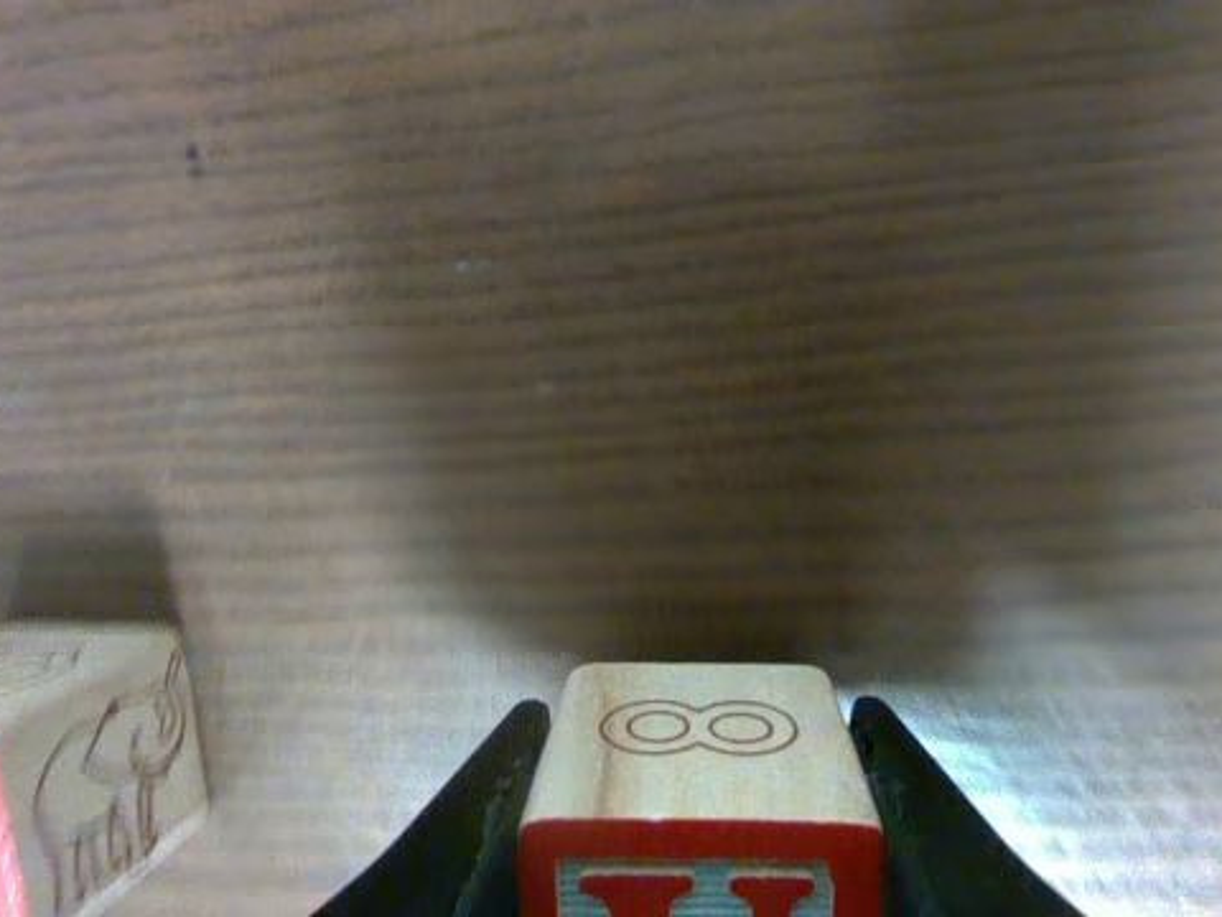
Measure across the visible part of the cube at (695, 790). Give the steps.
True size: about 3.0 cm
Edge pixels: (533, 790), (866, 790)
Size in pixels = 866 - 533 = 333 px
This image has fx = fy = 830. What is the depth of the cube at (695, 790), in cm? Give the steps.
Distance = focal length * true size / size in pixels = 830 * 3.0 / 333 = 7.5 cm
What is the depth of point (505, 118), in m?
0.10
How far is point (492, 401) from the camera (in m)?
0.10
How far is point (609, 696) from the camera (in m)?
0.09
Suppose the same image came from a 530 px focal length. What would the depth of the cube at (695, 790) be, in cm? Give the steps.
Distance = focal length * true size / size in pixels = 530 * 3.0 / 333 = 4.8 cm
